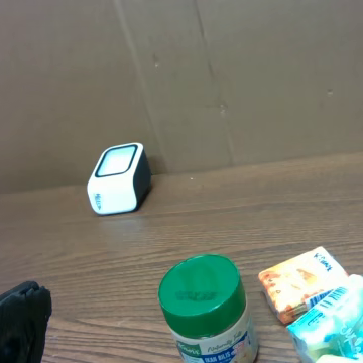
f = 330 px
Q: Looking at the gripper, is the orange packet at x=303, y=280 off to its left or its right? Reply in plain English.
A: Right, judging by the image.
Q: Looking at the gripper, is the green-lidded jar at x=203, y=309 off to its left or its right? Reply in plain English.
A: Left, judging by the image.
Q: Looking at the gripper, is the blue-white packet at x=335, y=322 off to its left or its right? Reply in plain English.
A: Right, judging by the image.
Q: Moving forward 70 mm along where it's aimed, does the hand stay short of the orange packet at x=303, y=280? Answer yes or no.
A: yes
